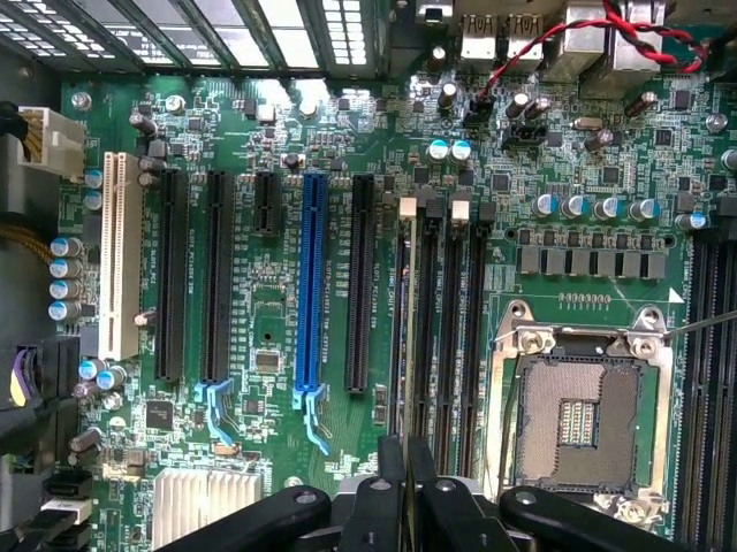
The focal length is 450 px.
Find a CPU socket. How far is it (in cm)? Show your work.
Location: (577, 404)
Edge pixels: (485, 409), (671, 417)
Size in the image = √((671 - 485)² + (417 - 409)²) = 186 px
Actual size ≈ 7.9 cm
Depth = focal length × actual size / size in the image = 450 × 7.9 / 186 = 19.1 cm
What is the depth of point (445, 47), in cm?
18.8
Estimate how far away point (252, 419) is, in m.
0.200
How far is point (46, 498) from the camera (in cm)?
20.0
